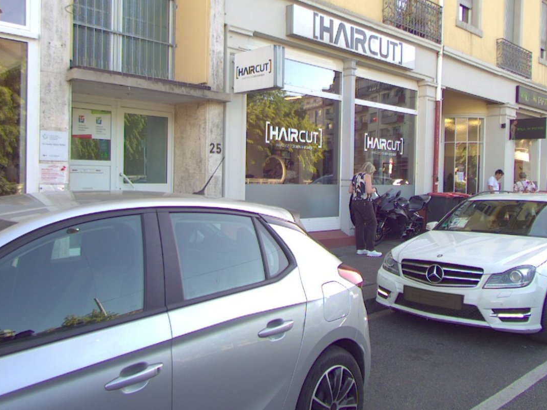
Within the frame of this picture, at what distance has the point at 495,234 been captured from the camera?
5.73 m

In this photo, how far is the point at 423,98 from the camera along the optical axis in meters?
12.3

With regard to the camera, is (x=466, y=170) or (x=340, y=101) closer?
(x=340, y=101)

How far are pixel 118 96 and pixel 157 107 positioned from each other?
70 centimetres

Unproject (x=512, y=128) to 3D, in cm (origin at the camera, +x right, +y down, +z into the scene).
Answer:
(719, -225, 1581)

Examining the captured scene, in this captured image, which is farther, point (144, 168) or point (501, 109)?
point (501, 109)

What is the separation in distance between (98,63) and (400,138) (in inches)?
286

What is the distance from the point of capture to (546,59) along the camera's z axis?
57.5 ft

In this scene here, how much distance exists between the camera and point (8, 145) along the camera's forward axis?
6769 millimetres

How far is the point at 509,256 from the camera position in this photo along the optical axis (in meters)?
5.10

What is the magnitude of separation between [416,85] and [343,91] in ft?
9.49

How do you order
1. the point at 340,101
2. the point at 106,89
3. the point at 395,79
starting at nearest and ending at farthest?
the point at 106,89 < the point at 340,101 < the point at 395,79

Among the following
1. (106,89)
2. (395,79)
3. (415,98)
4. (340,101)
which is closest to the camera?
(106,89)

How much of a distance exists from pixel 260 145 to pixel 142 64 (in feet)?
25.9

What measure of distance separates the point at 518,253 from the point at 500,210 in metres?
1.92

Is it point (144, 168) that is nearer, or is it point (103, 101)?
point (103, 101)

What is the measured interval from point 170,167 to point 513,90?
39.3 ft

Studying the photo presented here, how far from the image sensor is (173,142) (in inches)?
323

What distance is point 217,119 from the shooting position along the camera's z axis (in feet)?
25.2

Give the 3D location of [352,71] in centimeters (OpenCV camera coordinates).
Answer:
(156, -256, 1010)

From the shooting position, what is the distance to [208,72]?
24.9 ft

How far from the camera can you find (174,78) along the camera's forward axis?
8.09m

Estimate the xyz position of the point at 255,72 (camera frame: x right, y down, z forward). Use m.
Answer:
(-0.29, -1.91, 7.50)
